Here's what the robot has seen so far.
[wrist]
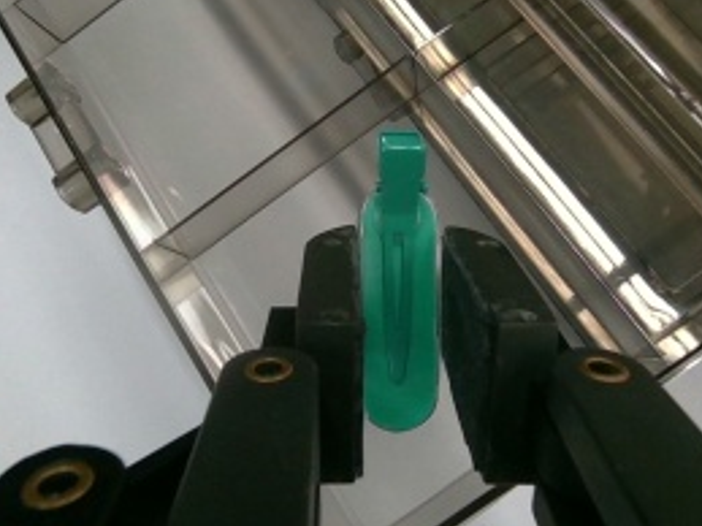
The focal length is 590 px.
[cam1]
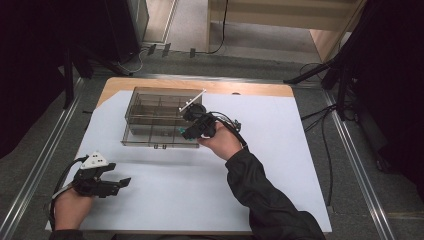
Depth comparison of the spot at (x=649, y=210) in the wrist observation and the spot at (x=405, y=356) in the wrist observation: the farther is the spot at (x=649, y=210) in the wrist observation.
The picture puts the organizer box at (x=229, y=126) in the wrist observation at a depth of 0.219 metres.
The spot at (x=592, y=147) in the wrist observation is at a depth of 0.193 metres.
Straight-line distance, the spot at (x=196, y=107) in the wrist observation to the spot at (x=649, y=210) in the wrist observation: 0.163 metres.
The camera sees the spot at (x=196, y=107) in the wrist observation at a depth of 0.223 metres.
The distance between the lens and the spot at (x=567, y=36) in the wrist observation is 0.201 metres.
